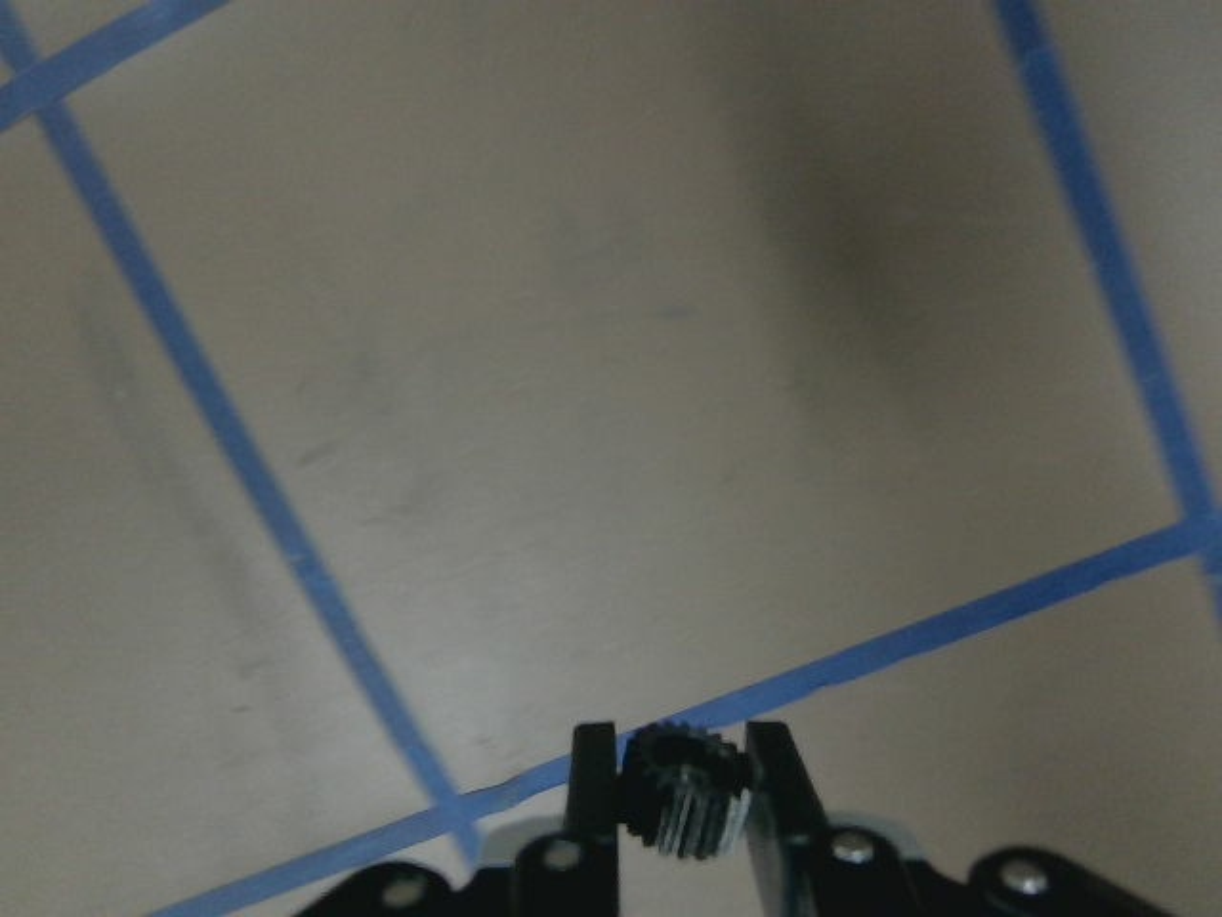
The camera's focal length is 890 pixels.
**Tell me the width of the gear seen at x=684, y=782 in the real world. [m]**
The gear seen at x=684, y=782: about 0.020 meters.

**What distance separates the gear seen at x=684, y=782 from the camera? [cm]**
Estimated at 13.6 centimeters.

